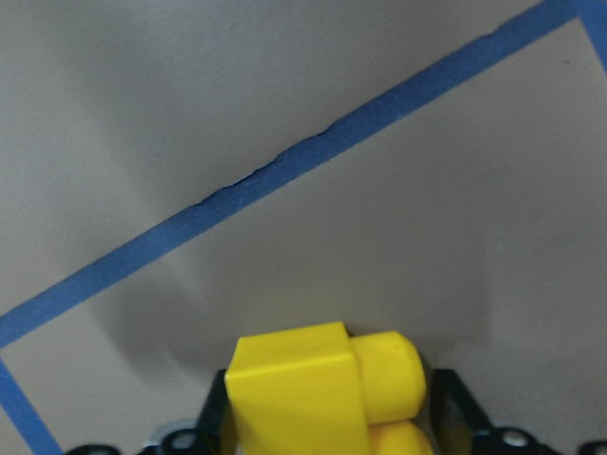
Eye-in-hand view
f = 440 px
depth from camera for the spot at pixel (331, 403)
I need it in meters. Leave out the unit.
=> 0.124
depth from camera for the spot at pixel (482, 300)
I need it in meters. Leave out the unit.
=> 0.154
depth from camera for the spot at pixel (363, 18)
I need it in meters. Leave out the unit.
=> 0.143
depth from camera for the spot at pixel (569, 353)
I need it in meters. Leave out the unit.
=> 0.156
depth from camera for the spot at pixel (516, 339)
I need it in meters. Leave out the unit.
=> 0.155
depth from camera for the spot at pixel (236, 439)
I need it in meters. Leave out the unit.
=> 0.135
